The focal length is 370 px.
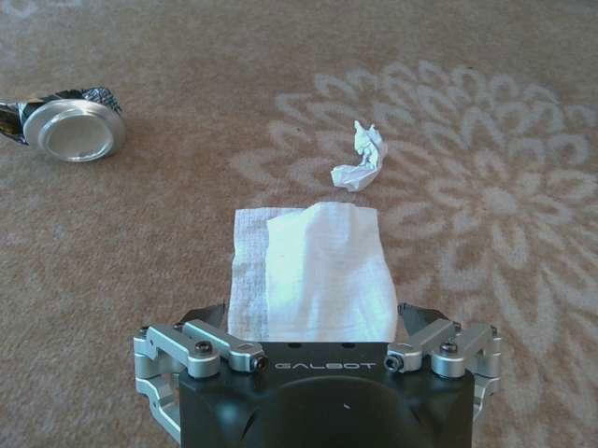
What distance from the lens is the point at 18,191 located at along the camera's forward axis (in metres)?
0.274

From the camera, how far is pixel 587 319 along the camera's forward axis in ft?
0.824

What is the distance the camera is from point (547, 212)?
1.013 feet

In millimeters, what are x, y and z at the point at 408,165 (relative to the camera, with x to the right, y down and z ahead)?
(103, -55, 328)

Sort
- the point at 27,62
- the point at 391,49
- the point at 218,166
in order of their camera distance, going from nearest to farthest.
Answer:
1. the point at 218,166
2. the point at 27,62
3. the point at 391,49

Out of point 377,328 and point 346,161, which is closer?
point 377,328

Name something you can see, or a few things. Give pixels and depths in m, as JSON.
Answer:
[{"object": "crumpled scrap", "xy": [362, 157], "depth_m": 0.327}, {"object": "shiny wad", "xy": [65, 126], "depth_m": 0.255}, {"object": "paper", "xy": [313, 271], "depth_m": 0.242}]

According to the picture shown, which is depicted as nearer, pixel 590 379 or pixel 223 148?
pixel 590 379

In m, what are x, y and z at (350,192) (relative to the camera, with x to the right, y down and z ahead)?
(0.047, -0.028, 0.302)

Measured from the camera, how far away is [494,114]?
0.387 m

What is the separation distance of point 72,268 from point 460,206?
0.295 m

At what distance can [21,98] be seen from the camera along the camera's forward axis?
0.337m

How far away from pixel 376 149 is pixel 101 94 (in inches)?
9.28

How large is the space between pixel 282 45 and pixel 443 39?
0.217 meters

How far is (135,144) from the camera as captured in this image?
314mm

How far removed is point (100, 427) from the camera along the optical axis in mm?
189

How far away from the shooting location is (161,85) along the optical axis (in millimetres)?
367

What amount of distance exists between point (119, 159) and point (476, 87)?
0.385 meters
